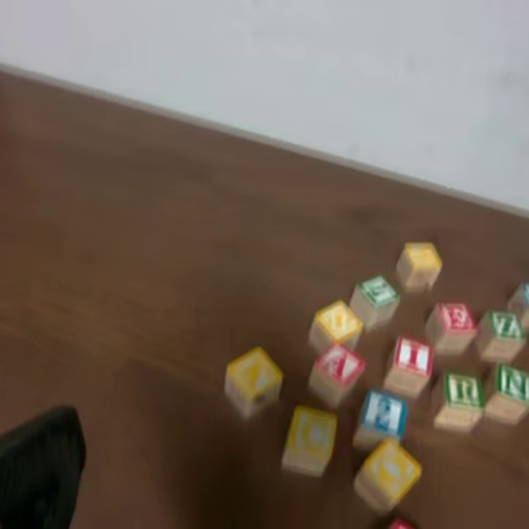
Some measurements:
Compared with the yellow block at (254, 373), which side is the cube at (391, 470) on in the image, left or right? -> right
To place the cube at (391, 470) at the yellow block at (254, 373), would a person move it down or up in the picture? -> up
